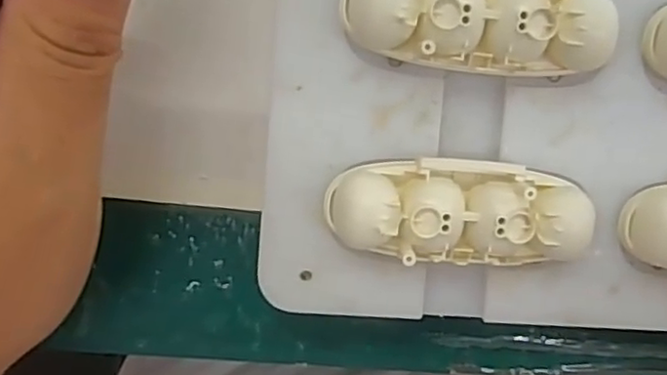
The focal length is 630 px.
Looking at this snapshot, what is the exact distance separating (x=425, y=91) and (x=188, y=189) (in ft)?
0.225

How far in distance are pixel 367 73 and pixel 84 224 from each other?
6.8 cm

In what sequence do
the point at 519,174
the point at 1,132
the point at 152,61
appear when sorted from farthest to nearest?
the point at 152,61 → the point at 519,174 → the point at 1,132

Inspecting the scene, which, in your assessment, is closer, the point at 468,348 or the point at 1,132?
the point at 1,132

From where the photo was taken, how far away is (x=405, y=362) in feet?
0.592

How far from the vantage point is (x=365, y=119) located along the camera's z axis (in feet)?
0.497

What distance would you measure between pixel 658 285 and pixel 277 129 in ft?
0.347

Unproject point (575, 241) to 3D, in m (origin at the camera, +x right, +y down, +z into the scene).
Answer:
(0.057, 0.013, 0.144)

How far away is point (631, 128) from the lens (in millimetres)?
150

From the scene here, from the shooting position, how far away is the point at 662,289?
15.7cm

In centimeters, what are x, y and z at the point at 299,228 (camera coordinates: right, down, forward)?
(-0.7, 1.0, 15.8)

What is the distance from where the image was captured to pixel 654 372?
18.2cm

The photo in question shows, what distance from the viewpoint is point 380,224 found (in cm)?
14.2

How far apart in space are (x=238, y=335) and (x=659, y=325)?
0.371 ft

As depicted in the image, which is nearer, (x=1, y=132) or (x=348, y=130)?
(x=1, y=132)

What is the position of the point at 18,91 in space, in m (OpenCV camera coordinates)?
(-0.053, -0.017, 0.117)

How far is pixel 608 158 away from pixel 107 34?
0.116m

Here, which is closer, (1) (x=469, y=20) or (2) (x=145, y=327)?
(1) (x=469, y=20)

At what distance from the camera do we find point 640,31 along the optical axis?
14.5cm

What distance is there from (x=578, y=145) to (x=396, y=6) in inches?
2.32

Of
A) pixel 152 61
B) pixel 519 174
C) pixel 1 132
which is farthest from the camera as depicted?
pixel 152 61

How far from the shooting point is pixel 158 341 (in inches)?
7.21

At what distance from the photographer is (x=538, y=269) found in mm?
158
